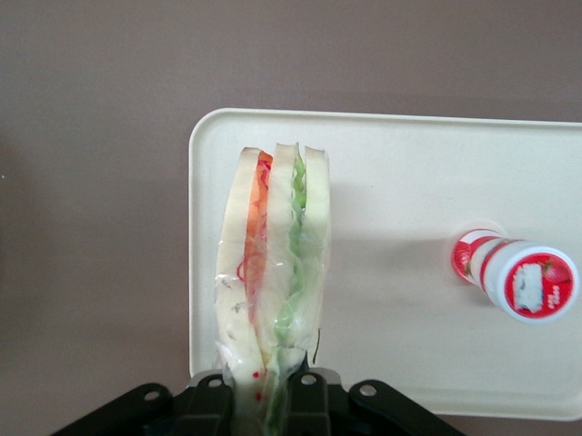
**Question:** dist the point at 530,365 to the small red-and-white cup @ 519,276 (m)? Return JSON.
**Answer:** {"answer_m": 0.150}

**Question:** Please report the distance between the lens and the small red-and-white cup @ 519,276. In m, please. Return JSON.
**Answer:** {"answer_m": 0.231}

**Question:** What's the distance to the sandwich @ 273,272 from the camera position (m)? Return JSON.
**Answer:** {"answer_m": 0.128}

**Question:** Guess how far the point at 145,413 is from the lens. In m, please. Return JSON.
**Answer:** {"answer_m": 0.095}

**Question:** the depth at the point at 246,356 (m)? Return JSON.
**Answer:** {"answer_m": 0.117}

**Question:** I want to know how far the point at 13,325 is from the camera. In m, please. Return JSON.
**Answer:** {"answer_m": 0.334}

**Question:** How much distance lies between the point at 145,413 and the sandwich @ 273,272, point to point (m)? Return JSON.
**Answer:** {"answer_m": 0.058}

